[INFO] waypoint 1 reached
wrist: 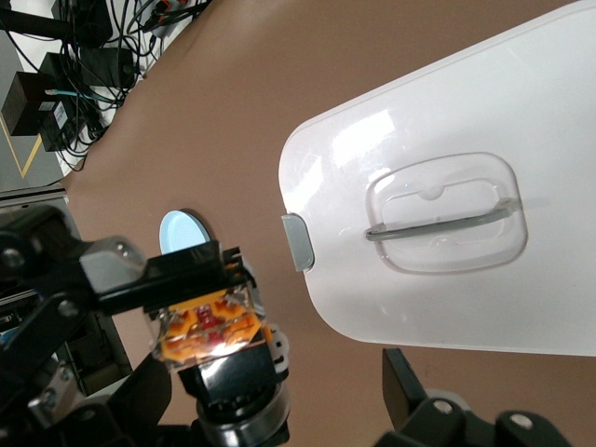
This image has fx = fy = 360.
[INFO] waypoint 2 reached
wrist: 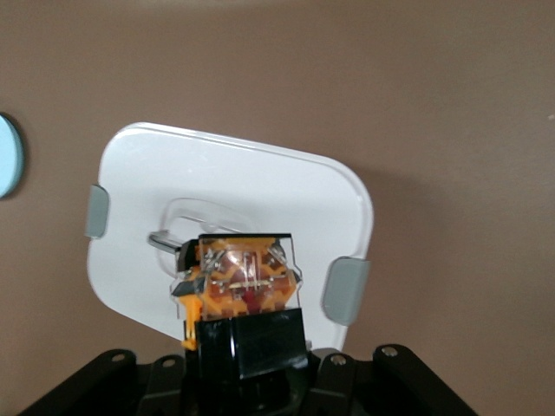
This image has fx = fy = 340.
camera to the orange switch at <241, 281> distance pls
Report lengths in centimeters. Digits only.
11.3

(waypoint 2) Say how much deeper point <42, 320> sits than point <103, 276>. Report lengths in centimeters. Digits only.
25.7

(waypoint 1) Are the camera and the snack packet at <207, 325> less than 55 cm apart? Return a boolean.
true

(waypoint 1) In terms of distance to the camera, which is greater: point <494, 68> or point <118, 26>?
point <118, 26>

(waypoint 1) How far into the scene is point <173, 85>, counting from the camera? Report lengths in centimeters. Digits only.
70.6

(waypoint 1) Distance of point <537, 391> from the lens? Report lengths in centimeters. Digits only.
42.4

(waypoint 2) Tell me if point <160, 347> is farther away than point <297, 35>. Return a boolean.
true

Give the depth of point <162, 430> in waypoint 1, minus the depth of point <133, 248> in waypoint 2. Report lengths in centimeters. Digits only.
-16.5

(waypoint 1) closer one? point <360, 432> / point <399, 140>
point <399, 140>

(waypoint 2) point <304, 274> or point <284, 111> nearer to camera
point <304, 274>

